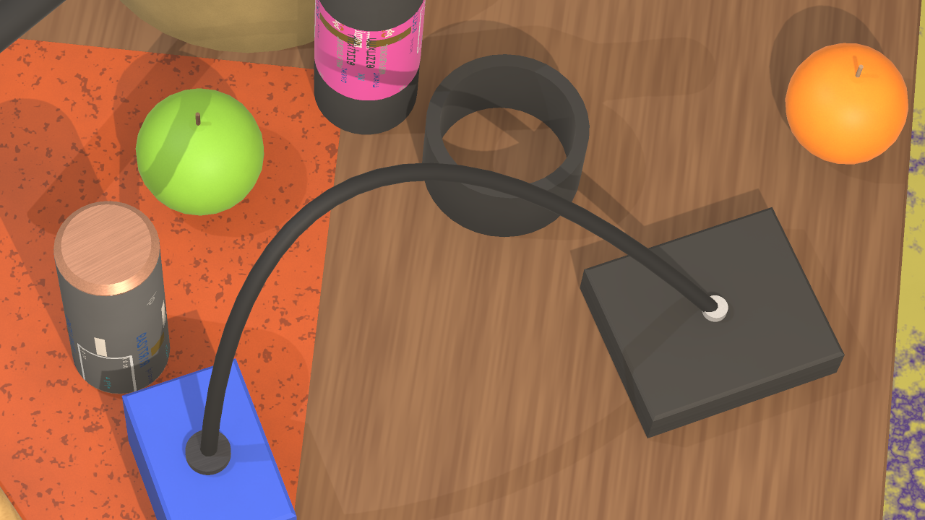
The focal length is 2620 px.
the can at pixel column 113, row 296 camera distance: 1.31m
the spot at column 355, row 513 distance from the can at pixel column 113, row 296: 0.19m
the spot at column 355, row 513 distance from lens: 1.40m
